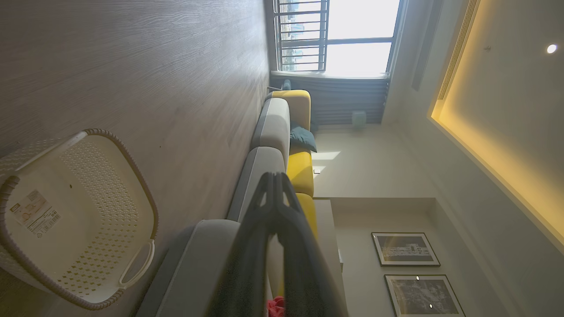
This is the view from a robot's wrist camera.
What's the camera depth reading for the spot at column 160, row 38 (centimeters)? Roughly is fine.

~75 centimeters

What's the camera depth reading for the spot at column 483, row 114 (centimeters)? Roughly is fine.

~231 centimeters

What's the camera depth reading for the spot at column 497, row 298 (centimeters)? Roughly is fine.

~155 centimeters

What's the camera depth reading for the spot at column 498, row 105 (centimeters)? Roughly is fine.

~216 centimeters

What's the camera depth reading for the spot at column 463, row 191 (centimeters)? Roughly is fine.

~218 centimeters

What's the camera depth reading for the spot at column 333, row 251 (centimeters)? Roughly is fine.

~195 centimeters

